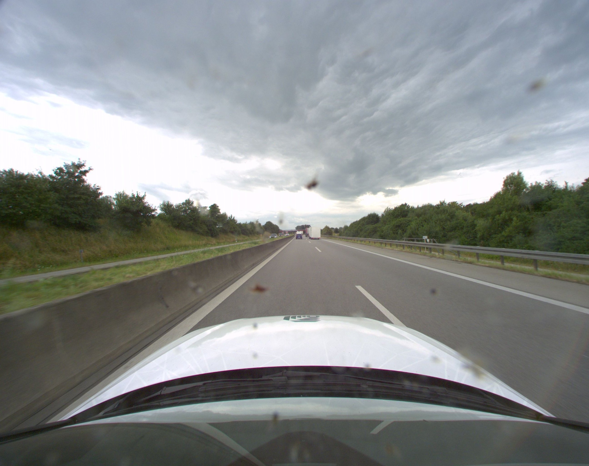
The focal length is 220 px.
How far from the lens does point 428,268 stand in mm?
8940

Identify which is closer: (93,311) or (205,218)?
(93,311)

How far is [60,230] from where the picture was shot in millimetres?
21308

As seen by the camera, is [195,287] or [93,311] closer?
[93,311]

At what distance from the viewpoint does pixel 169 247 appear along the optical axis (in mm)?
32069

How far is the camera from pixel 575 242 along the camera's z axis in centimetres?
2074

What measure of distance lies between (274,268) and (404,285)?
536 centimetres

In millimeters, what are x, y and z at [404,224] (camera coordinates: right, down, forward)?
(27861, -1841, 57812)

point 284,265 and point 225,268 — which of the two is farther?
point 284,265

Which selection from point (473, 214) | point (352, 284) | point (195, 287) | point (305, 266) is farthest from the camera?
point (473, 214)

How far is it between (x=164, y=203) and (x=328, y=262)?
40.2m

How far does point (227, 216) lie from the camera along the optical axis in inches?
2698

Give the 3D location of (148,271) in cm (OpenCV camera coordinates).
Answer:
(-312, 81, 457)

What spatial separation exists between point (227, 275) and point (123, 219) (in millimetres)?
32279

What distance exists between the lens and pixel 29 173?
19130 millimetres

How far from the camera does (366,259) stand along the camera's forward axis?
12.3 metres

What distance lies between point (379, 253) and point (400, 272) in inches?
311

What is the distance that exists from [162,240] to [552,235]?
4777 cm

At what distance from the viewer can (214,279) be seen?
623cm

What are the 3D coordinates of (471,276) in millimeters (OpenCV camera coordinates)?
(5697, 1460, 7246)

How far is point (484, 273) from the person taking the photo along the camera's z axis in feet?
25.5

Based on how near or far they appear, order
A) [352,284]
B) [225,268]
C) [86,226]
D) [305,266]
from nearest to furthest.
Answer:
[352,284]
[225,268]
[305,266]
[86,226]

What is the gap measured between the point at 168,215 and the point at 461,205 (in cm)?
6439
